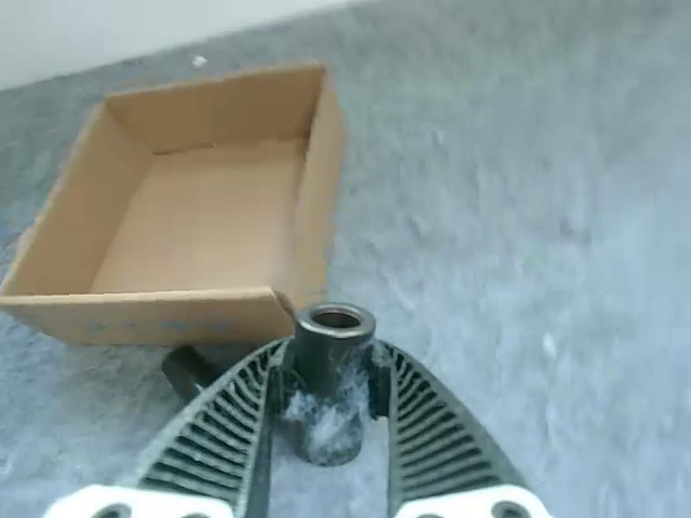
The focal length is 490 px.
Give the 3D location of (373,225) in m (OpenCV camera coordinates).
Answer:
(0.008, -0.020, 0.276)

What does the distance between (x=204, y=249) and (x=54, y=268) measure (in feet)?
0.26

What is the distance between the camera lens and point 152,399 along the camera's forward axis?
24.9cm

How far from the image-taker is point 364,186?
0.962ft

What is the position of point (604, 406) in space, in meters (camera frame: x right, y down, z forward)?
(0.101, 0.060, 0.200)

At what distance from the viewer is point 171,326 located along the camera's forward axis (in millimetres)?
240

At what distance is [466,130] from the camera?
29.7 centimetres

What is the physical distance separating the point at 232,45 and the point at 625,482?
405 mm

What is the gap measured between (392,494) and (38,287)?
10.05 inches

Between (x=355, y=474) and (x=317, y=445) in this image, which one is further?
(x=355, y=474)

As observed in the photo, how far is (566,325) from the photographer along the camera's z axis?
0.725 feet

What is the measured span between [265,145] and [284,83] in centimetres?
5.2

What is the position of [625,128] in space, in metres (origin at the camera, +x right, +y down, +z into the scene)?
(0.147, -0.072, 0.269)

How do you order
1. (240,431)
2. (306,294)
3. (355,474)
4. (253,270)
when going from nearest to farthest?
1. (240,431)
2. (355,474)
3. (306,294)
4. (253,270)

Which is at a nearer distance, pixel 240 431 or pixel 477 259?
pixel 240 431

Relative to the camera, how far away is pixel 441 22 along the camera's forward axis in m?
0.36

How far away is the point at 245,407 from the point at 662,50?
0.32 metres

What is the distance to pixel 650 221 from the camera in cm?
23.7

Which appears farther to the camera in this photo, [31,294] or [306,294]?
[31,294]

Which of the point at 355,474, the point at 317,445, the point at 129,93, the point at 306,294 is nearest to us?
the point at 317,445

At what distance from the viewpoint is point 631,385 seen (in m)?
0.20

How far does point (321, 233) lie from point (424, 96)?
0.13m

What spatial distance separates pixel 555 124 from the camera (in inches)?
11.13
